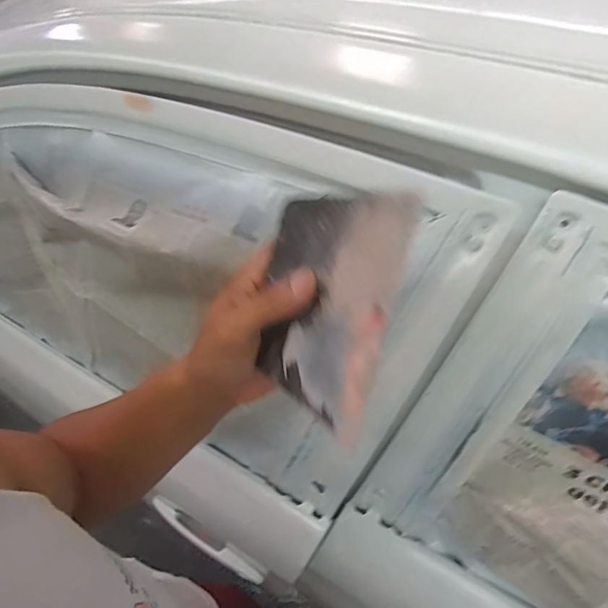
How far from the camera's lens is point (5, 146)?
56.4 cm

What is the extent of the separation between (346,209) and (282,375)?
11.3cm

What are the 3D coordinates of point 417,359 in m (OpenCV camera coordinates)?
(0.092, 0.046, 0.384)

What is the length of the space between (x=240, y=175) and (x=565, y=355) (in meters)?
0.303

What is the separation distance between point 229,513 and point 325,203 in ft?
1.700

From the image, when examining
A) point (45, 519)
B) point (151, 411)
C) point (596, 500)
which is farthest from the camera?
point (596, 500)

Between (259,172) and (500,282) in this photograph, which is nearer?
(500,282)

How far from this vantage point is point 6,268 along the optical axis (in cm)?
66.0

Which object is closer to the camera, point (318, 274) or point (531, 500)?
point (318, 274)

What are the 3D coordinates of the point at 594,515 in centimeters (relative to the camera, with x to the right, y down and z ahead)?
(24.2, 17.6, 39.1)

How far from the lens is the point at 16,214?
1.889ft

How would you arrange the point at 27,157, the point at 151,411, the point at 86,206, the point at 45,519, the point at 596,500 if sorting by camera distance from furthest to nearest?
the point at 27,157 → the point at 86,206 → the point at 596,500 → the point at 151,411 → the point at 45,519

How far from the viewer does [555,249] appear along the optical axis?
1.104 ft

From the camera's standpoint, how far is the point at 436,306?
364 mm

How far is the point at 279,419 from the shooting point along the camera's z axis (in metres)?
0.507

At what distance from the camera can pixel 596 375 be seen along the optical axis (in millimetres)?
351

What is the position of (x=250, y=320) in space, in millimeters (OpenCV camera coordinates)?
(-33, 10, 288)

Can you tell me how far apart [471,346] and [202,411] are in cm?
22.3

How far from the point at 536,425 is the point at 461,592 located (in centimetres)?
26.9

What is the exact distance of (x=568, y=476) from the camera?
39.7cm

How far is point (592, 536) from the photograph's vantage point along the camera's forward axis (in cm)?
38.6

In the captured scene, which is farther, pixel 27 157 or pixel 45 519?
pixel 27 157

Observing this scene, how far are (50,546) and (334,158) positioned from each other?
0.324 metres
